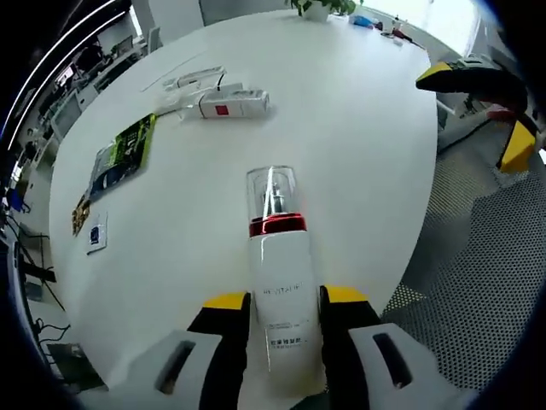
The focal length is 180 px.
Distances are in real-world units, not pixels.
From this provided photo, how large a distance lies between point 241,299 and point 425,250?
0.584 ft

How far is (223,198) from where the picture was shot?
0.533ft

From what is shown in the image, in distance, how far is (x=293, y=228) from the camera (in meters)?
0.111

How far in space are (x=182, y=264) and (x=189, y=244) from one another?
0.064 feet

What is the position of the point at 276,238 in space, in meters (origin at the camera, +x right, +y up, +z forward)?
(0.000, -0.020, 0.104)

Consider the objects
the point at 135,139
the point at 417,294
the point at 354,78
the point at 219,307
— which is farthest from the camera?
the point at 354,78

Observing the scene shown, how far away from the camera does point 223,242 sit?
147mm

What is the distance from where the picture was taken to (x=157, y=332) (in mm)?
114

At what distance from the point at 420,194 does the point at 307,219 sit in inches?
5.38

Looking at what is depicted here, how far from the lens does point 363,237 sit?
0.469ft

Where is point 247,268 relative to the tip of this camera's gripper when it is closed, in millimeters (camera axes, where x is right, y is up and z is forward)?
(-20, -1, 14)

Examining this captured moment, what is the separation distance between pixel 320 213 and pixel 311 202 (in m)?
0.012

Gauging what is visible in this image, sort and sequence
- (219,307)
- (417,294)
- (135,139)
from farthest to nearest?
(135,139) > (417,294) > (219,307)

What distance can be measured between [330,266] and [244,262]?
2.76 inches

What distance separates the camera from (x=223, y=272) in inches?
5.42

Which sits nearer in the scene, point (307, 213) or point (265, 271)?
point (265, 271)

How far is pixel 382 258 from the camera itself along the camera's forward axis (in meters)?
0.135

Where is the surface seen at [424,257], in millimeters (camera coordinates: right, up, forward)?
(150, -53, 131)

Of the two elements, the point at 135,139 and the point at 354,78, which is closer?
the point at 135,139

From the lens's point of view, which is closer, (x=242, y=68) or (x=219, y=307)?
(x=219, y=307)

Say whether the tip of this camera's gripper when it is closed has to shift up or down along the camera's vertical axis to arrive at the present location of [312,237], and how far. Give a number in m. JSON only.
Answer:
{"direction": "up", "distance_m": 0.023}

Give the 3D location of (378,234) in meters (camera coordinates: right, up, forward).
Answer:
(0.092, -0.027, 0.143)

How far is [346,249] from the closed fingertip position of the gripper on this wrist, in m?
0.065

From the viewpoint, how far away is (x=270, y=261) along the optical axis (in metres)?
0.096

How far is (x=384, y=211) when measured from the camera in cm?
15.1

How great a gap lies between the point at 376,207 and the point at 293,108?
153 mm

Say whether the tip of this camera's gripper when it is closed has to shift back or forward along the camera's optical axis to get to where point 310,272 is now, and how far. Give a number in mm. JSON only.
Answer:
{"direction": "back", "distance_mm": 28}
